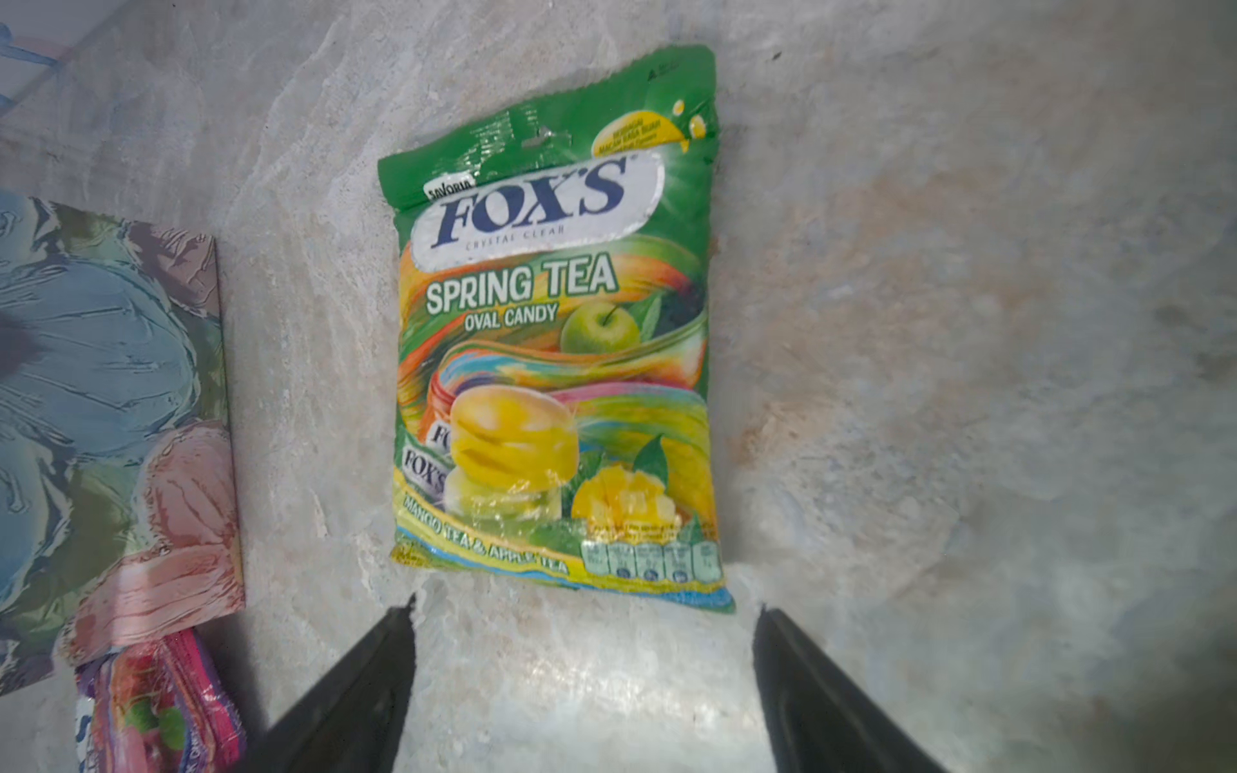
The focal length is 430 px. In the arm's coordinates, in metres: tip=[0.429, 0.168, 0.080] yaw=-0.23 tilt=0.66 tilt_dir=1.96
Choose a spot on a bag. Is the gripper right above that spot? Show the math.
Bag: pixel (556, 481)
Going straight down, the gripper lands at: (634, 573)
Error right in the image ≈ -0.022 m
Error up in the image ≈ 0.026 m
Image right, in the arm's axes = (cos(yaw), sin(yaw)) = (cos(-0.23), sin(-0.23)) = (0.974, -0.228)
Image up, in the arm's axes = (-sin(yaw), cos(yaw)) = (0.228, 0.974)
Move = error right × image right + error up × image up = -0.022 × (0.974, -0.228) + 0.026 × (0.228, 0.974) = (-0.015, 0.030) m
Goal = tip + move = (0.429, 0.168) + (-0.015, 0.030) = (0.414, 0.198) m
Length of the move = √((-0.015)² + 0.030²) = 0.034 m
Lined up (within 0.02 m)? 0.034 ≥ 0.02, so no
